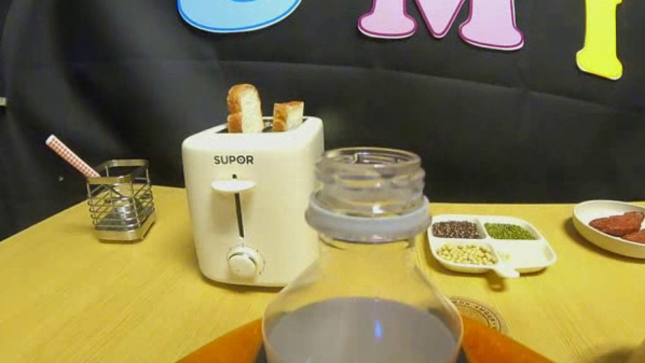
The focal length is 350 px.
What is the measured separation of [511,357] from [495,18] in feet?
2.324

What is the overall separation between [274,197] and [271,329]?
184mm

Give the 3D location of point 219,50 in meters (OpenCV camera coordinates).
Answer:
(-0.199, -0.277, 0.601)

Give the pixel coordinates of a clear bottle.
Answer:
(362, 318)

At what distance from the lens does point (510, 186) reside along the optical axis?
0.666 meters

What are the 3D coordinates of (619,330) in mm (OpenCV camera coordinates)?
(258, 160, 204)

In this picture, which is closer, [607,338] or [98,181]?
[607,338]

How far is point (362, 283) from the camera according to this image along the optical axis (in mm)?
93

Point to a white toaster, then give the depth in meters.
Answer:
[249,204], 0.280 meters

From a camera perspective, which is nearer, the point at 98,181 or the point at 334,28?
the point at 98,181

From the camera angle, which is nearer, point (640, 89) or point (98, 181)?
point (98, 181)

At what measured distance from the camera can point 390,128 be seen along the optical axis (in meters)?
0.637

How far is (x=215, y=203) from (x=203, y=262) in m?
0.077

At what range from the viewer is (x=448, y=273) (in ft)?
1.122

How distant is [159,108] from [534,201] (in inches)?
32.04

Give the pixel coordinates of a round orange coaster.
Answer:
[481, 315]

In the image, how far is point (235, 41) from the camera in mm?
597

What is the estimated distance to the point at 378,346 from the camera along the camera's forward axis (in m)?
0.085

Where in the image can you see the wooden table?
(43,318)

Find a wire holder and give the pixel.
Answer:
(121,199)

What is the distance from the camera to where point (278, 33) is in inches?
23.36

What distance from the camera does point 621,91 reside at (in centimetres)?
60.1
